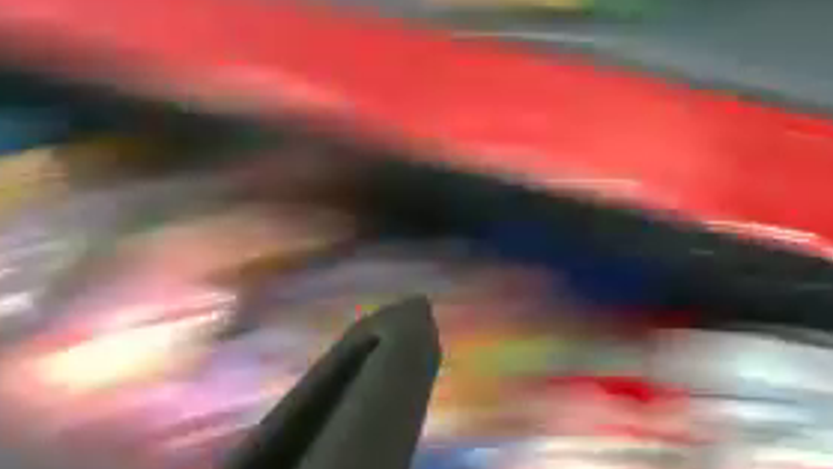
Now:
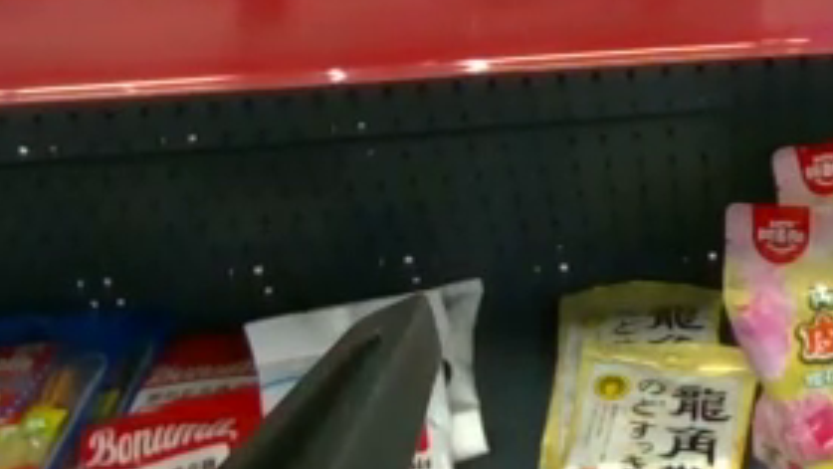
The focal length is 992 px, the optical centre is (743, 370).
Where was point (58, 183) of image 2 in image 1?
hidden
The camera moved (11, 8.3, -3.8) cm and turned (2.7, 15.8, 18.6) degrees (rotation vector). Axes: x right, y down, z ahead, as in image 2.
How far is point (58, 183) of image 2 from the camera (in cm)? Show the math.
In image 1: hidden, so can't triangulate
Depth: about 72.0 cm
